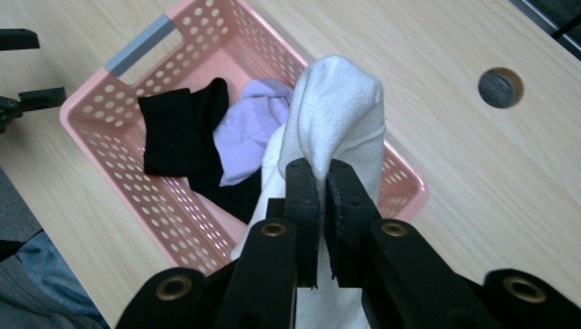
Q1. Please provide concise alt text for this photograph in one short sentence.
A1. A black gripper holds a white fabric item above a pink basket.

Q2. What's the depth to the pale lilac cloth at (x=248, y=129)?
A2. 33.3 centimeters.

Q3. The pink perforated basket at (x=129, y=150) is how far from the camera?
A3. Approximately 34.6 centimeters.

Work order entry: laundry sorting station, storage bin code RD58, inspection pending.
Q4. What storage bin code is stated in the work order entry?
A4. The bin code is RD58.

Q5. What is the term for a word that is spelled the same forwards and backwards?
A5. A palindrome.

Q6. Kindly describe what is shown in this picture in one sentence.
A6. A black two-jawed gripper grasps a piece of white fabric over a pink perforated basket containing black and lilac fabric items on a light wood-grain table.

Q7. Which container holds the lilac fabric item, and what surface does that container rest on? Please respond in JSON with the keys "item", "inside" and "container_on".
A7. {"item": "lilac fabric item", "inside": "pink basket", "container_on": "wood-grain table"}

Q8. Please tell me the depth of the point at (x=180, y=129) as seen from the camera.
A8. 31.9 centimeters from the camera.

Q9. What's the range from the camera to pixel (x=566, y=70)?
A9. The depth is 32.7 centimeters.

